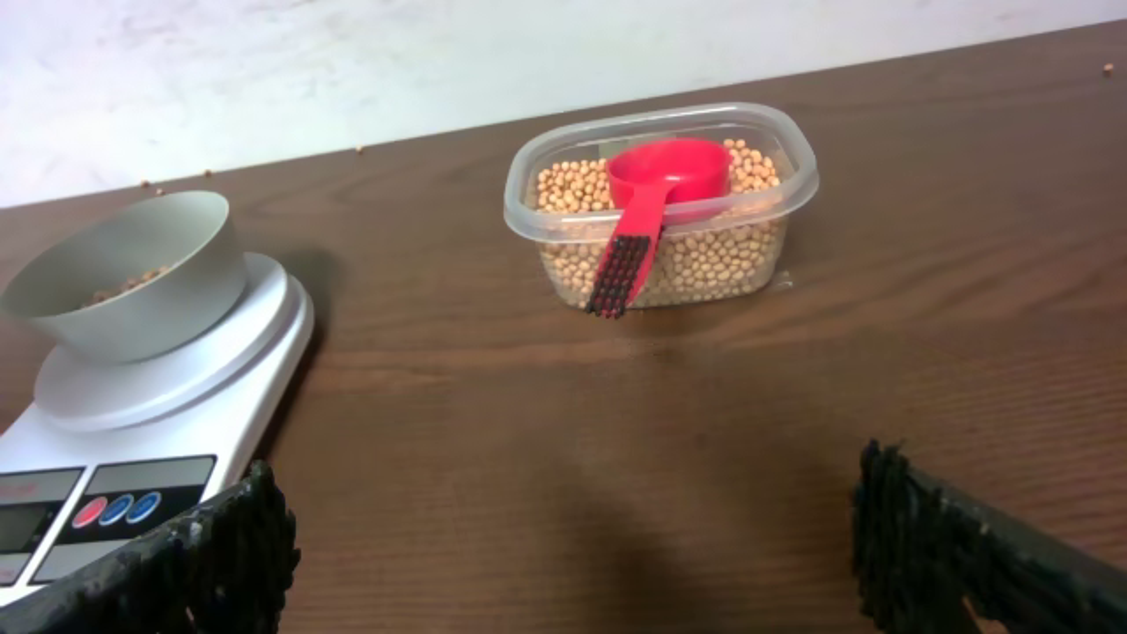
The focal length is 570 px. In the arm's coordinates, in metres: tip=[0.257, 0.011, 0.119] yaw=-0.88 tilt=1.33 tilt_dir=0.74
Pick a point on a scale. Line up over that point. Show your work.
Scale: at (194, 381)
Where the gripper would land: below the image
Error right in the image ~ -0.209 m
Error up in the image ~ 0.153 m
Image right, in the arm's axes = (cos(yaw), sin(yaw)) = (cos(-0.88), sin(-0.88)) = (0.637, -0.771)
Image up, in the arm's axes = (-sin(yaw), cos(yaw)) = (0.771, 0.637)
Move = error right * image right + error up * image up = -0.209 * (0.637, -0.771) + 0.153 * (0.771, 0.637) = (-0.015, 0.259) m
New position = tip + move = (0.257, 0.011) + (-0.015, 0.259) = (0.242, 0.270) m
Length of the move = sqrt((-0.015)**2 + 0.259**2) = 0.259 m
Already lined up (within 0.02 m)? 0.259 >= 0.02, so no
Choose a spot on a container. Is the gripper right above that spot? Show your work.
Container: at (694, 265)
Where the gripper would land: below the image
Error right in the image ~ 0.053 m
Error up in the image ~ 0.196 m
Image right, in the arm's axes = (cos(yaw), sin(yaw)) = (cos(-0.88), sin(-0.88)) = (0.637, -0.771)
Image up, in the arm's axes = (-sin(yaw), cos(yaw)) = (0.771, 0.637)
Move = error right * image right + error up * image up = 0.053 * (0.637, -0.771) + 0.196 * (0.771, 0.637) = (0.185, 0.084) m
New position = tip + move = (0.257, 0.011) + (0.185, 0.084) = (0.442, 0.095) m
Length of the move = sqrt(0.185**2 + 0.084**2) = 0.203 m
Lined up (within 0.02 m)? 0.203 >= 0.02, so no
